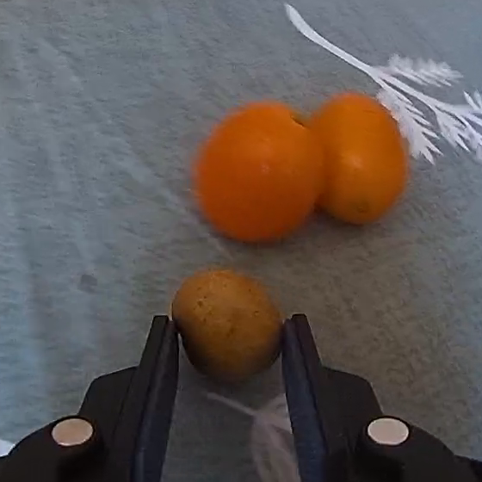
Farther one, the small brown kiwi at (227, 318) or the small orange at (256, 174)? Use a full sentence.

Between the small brown kiwi at (227, 318) and the small orange at (256, 174), the greater distance from the camera belongs to the small orange.

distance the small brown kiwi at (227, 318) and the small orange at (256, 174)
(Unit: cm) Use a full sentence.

Measured point to point, the small brown kiwi at (227, 318) and the small orange at (256, 174) are 4.3 centimeters apart.

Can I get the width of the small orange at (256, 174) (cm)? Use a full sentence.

To grasp the small orange at (256, 174), the gripper must open about 3.9 centimeters.

